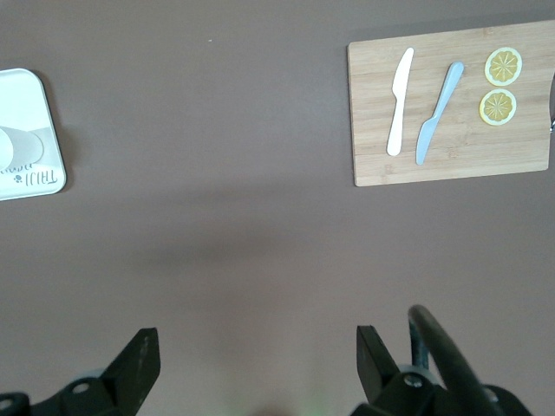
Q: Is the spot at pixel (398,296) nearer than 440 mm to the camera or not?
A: nope
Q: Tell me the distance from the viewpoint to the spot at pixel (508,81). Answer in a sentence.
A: The picture puts the spot at pixel (508,81) at a depth of 547 mm.
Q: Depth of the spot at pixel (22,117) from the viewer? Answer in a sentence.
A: The distance between the lens and the spot at pixel (22,117) is 595 mm.
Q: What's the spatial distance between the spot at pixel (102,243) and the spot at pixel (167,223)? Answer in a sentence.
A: Between the spot at pixel (102,243) and the spot at pixel (167,223), the distance is 137 mm.
